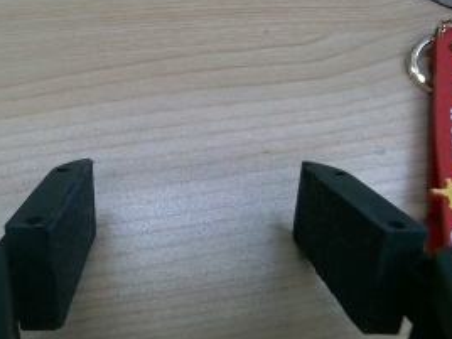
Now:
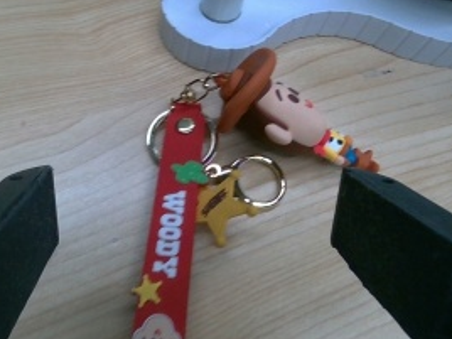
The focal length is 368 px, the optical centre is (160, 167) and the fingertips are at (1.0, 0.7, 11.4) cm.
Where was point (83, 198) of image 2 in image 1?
[339, 105]
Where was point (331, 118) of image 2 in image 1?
out of view
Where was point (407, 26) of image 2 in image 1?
out of view
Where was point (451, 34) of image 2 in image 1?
out of view
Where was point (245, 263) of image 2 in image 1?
out of view
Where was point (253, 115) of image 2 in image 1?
out of view
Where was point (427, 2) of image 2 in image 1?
out of view
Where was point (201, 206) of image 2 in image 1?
out of view
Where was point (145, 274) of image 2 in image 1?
[448, 178]
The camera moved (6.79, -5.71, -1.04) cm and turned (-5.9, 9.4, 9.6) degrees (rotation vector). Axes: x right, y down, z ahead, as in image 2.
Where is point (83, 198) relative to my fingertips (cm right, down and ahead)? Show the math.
In image 1: (339, 105)
Lens distortion: small
Without the rotation = (339, 105) rotated by (5.9, -9.4, -9.6) degrees = (258, 47)
Parallax in x = 258 - 83 = 175 px
Pixels from centre = 258 - 160 = 98 px
Depth = (focal length * move right - pixels from centre * move ahead) / parallax = (368 * 6.79 - 98 * (-1.04)) / 175 = (2498.72 - (-101.92)) / 175 = 2600.64 / 175 = 14.9 cm
Right of the camera = (x - centre x) * depth / focal length = (83 - 160) * 14.9 / 368 = -3.1 cm
Down from the camera = (y - centre y) * depth / focal length = (198 - 167) * 14.9 / 368 = 1.3 cm
From the fingertips = (right, down, depth) - fingertips = (-3.1, 1.3, 14.9) - (1.0, 0.7, 11.4) = (-4.1, 0.6, 3.5) cm
Is that point where the fingertips would close? no
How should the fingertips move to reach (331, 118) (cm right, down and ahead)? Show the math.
In image 1: out of view, so can't triangulate
Depth ≈ 17.1 cm
Right of the camera = (x - centre x) * depth / focal length = (331 - 160) * 17.1 / 368 = 7.9 cm
Down from the camera = (y - centre y) * depth / focal length = (118 - 167) * 17.1 / 368 = -2.3 cm
From the fingertips = (right, down, depth) - fingertips = (7.9, -2.3, 17.1) - (1.0, 0.7, 11.4) = (6.9, -3.0, 5.7) cm
Is that point where the fingertips would close? no
